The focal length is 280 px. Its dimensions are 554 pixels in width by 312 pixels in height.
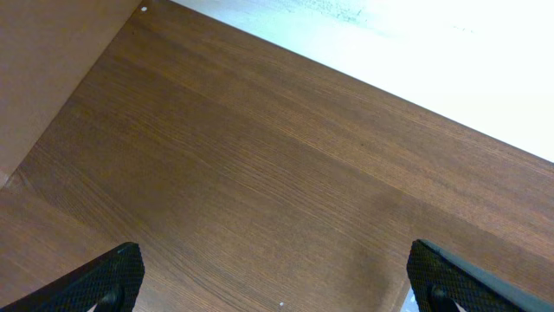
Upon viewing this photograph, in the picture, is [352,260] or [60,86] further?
[60,86]

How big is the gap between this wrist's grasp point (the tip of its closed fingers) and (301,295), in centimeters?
35.6

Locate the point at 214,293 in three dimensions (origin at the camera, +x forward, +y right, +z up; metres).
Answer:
(0.412, -0.093, -0.201)

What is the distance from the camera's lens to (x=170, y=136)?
1.580ft

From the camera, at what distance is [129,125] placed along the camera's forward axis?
49.0 centimetres

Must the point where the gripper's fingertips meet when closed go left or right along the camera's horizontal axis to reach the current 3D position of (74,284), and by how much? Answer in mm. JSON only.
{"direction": "left", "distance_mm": 47}

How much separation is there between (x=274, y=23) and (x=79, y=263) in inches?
19.69

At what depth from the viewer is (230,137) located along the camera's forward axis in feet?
1.564

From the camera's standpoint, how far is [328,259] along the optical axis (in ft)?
1.374

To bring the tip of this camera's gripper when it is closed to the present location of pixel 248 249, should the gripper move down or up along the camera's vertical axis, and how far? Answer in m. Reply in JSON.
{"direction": "down", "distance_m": 0.107}

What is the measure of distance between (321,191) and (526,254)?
0.313 metres

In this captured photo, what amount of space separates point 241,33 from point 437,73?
346mm

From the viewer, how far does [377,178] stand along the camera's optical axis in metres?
0.448

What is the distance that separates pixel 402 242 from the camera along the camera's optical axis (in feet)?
1.383

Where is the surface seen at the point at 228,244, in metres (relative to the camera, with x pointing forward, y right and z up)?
(0.430, -0.074, -0.135)

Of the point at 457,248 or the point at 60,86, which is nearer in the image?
the point at 457,248

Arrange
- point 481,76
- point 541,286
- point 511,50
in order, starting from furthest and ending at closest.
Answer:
point 541,286 → point 481,76 → point 511,50

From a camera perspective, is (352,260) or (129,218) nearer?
(352,260)

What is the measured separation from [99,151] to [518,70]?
0.622 meters

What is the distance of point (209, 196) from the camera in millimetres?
451

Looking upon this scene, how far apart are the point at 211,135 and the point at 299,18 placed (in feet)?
0.774

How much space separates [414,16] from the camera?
341mm

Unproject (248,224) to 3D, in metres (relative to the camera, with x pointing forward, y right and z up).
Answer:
(0.437, -0.046, -0.104)

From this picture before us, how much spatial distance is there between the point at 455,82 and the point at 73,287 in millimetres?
474

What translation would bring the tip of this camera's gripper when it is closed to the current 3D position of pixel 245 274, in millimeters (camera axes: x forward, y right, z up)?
(322, -47, -141)

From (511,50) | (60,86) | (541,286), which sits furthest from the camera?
(60,86)

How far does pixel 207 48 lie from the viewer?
52.6 centimetres
